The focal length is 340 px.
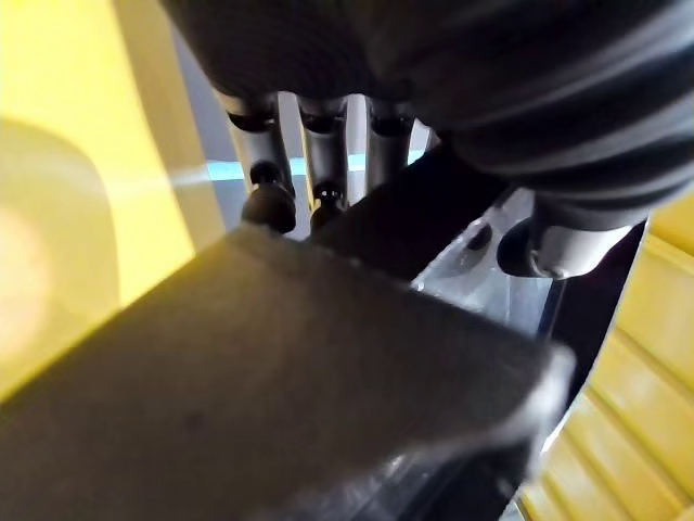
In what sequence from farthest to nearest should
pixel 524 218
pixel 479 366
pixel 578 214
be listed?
pixel 524 218, pixel 578 214, pixel 479 366

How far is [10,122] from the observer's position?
0.546ft

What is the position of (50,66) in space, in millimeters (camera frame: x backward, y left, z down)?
(-169, 153, -107)

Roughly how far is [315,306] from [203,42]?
0.058 m

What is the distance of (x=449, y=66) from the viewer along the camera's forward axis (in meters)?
0.064

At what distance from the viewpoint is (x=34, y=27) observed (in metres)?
0.159

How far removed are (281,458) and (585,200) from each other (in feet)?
0.258

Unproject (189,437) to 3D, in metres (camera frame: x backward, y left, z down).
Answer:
(-0.067, 0.033, 0.031)

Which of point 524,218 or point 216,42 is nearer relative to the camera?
point 216,42

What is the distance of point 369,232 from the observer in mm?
87

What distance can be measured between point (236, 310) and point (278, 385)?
0.70 inches

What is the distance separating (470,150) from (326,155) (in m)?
0.076

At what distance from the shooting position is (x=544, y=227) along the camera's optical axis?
91 millimetres

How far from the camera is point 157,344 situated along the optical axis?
0.068 m

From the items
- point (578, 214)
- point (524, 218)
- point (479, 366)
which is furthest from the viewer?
point (524, 218)

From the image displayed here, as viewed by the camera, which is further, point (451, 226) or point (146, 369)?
point (451, 226)

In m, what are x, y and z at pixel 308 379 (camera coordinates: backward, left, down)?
(-0.068, 0.009, 0.020)

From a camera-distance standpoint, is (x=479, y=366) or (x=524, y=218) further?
(x=524, y=218)

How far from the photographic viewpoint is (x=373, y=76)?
71 millimetres

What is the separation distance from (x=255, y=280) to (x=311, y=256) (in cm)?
1.3

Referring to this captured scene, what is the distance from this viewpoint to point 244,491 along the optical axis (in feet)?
0.203

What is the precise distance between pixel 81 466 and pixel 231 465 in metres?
0.027

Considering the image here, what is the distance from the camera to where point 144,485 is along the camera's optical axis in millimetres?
63
